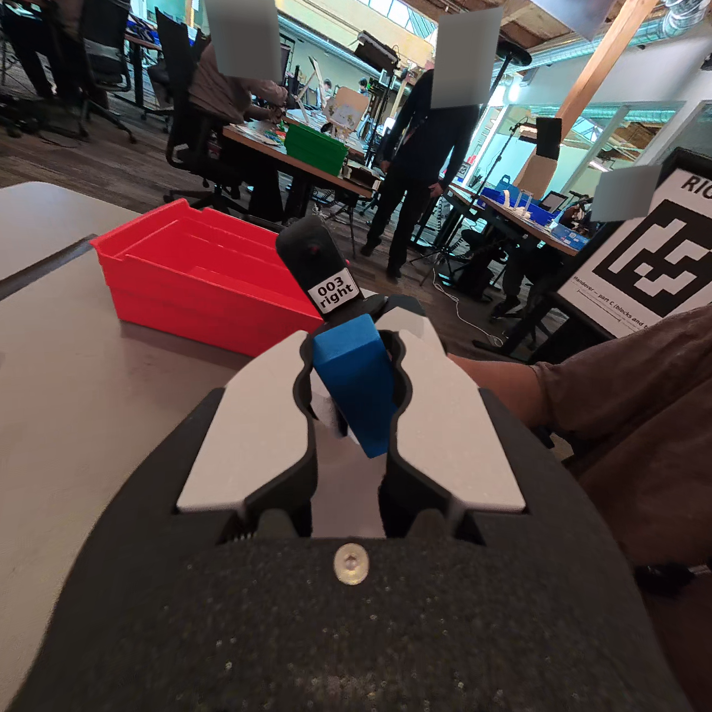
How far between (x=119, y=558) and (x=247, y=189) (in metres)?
3.264

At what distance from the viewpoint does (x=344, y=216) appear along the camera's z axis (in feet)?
11.840

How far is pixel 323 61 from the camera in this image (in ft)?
15.484

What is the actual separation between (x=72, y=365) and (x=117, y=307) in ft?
0.280

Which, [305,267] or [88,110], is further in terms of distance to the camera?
[88,110]

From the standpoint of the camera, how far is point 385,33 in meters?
4.890

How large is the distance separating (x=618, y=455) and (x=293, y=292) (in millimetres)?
534

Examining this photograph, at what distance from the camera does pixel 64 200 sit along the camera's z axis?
52.7 centimetres

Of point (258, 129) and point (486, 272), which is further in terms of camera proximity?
point (486, 272)

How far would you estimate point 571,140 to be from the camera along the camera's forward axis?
4.135m

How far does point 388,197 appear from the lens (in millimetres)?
2491

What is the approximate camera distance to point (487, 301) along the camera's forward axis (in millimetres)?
3248

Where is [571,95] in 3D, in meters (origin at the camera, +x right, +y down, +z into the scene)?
(2.289, -2.769, 3.171)

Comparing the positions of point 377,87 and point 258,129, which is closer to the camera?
point 258,129

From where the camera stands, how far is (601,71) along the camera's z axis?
117.43 inches

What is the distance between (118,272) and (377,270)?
8.469ft

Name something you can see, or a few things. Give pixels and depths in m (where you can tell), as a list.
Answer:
- black-and-white marker board (655, 262): 0.545 m
- red bin (200, 277)
- grey table (58, 404): 0.278 m
- blue rectangular block (354, 381): 0.128 m

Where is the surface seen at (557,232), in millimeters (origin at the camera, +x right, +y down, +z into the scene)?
(1431, -878, 2122)
